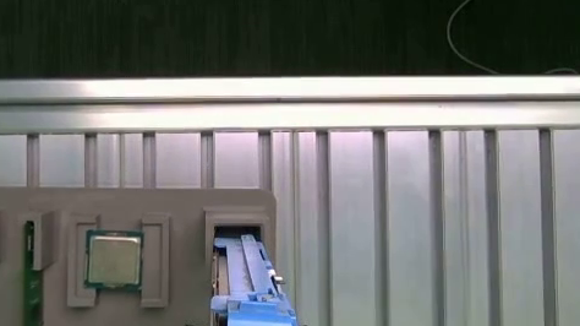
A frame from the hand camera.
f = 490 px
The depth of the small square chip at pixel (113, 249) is 30.8 cm.
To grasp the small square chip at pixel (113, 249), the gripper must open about 3.4 cm.
